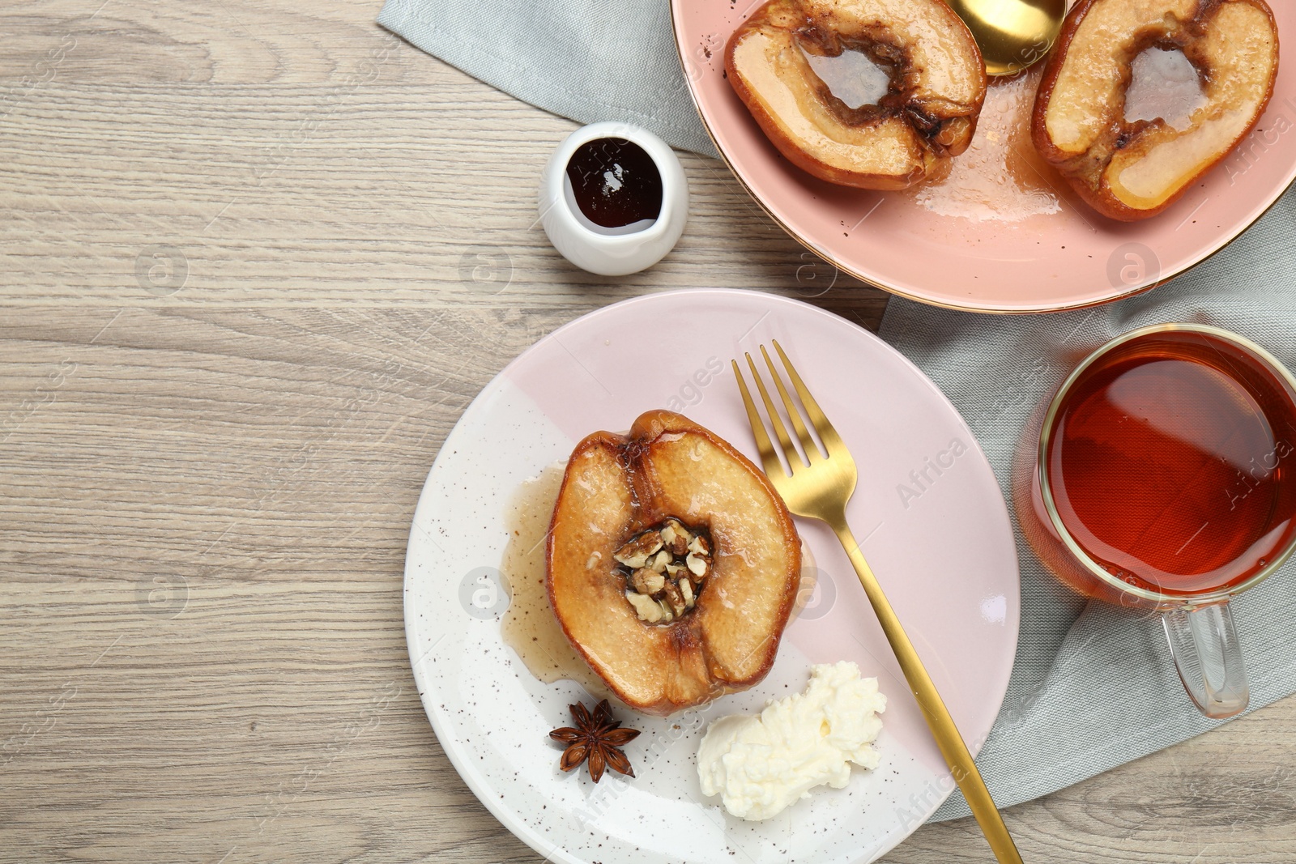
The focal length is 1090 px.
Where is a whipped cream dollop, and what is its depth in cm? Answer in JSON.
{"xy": [794, 744], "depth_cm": 35.3}
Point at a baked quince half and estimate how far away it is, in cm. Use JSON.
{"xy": [671, 563], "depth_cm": 33.8}
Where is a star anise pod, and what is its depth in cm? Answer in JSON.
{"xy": [595, 741], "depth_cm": 36.1}
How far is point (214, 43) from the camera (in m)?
0.39
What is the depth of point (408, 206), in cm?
38.4
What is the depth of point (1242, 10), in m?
0.35
